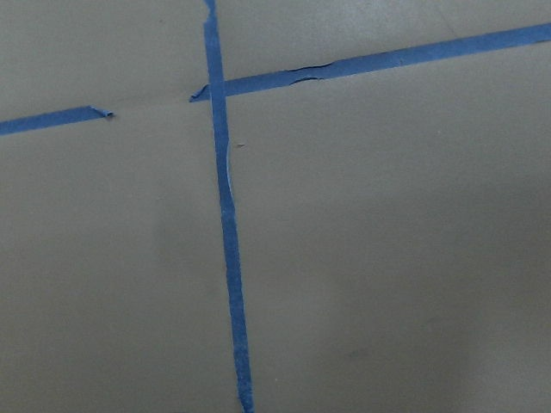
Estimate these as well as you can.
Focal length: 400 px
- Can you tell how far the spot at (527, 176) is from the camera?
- 21.8 cm
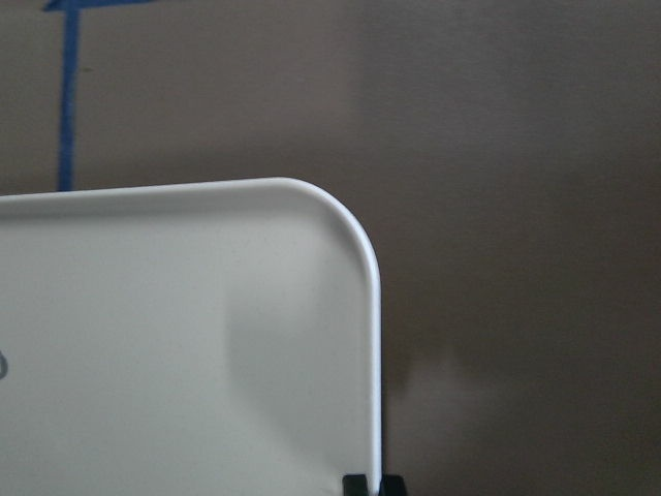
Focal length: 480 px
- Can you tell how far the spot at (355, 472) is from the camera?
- 17.9 cm
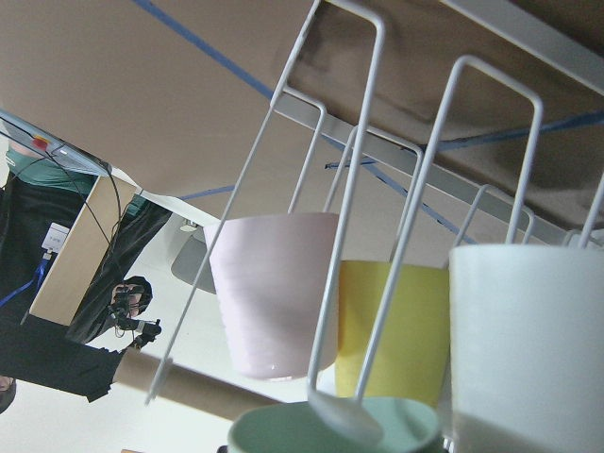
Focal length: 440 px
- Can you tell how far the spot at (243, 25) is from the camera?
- 22.3 cm
